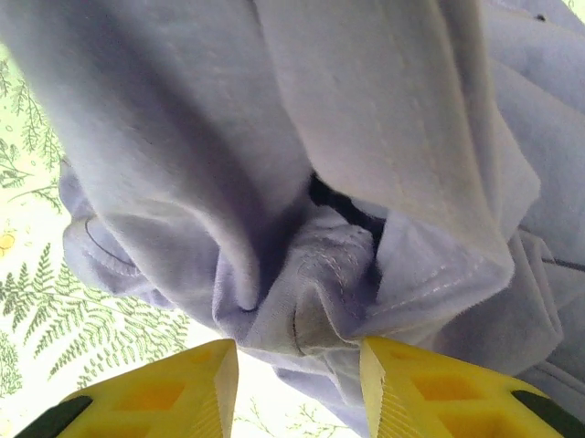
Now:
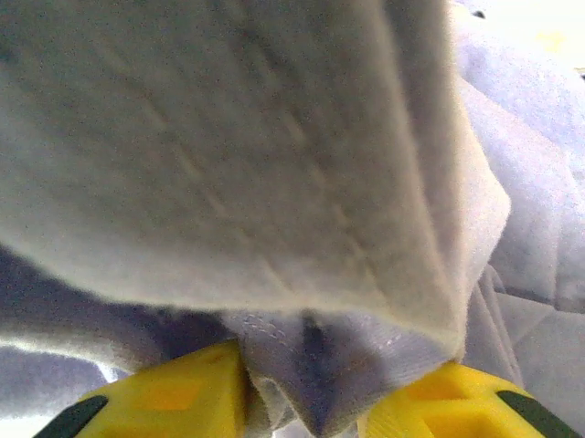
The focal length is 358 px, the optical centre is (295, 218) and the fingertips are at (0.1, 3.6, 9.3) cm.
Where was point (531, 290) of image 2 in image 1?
[582, 265]
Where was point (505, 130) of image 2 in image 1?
[559, 119]
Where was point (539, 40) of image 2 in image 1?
out of view
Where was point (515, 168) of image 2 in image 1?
[568, 153]
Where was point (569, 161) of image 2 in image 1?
out of view
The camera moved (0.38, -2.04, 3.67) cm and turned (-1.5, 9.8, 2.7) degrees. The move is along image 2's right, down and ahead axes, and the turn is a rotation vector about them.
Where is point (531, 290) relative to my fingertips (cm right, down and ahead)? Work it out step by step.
Match in image 1: (582, 265)
Lens distortion: small
Without the rotation = (582, 265) rotated by (1.5, -9.8, -2.7) degrees = (494, 240)
Parallax in y = 240 − 290 = -50 px
Pixels from centre = 240 − 218 = 22 px
Depth = (focal length × move down − pixels from centre × move ahead) ÷ parallax = (358 × (-2.04) − 22 × 3.67) ÷ (-50) = (-730.32 − 80.74) ÷ (-50) = -811.06 ÷ (-50) = 16.2 cm
Right of the camera = (x − centre x) × depth ÷ focal length = (531 − 295) × 16.2 ÷ 358 = 10.7 cm
Down from the camera = (y − centre y) × depth ÷ focal length = (290 − 218) × 16.2 ÷ 358 = 3.3 cm
From the fingertips = (right, down, depth) − fingertips = (10.7, 3.3, 16.2) − (0.1, 3.6, 9.3) = (10.6, -0.3, 6.9) cm
Between the fingers? no
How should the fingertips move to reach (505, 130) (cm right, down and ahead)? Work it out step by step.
Match in image 1: (559, 119)
Lens distortion: small
Without the rotation = (559, 119) rotated by (1.5, -9.8, -2.7) degrees = (471, 109)
Parallax in x = 471 − 505 = -34 px
Pixels from centre = 471 − 295 = 176 px
Depth = (focal length × move right − pixels from centre × move ahead) ÷ parallax = (358 × 0.38 − 176 × 3.67) ÷ (-34) = (136.04 − 645.92) ÷ (-34) = -509.88 ÷ (-34) = 15.0 cm
Right of the camera = (x − centre x) × depth ÷ focal length = (505 − 295) × 15.0 ÷ 358 = 8.8 cm
Down from the camera = (y − centre y) × depth ÷ focal length = (130 − 218) × 15.0 ÷ 358 = -3.7 cm
From the fingertips = (right, down, depth) − fingertips = (8.8, -3.7, 15.0) − (0.1, 3.6, 9.3) = (8.7, -7.3, 5.7) cm
Between the fingers? no
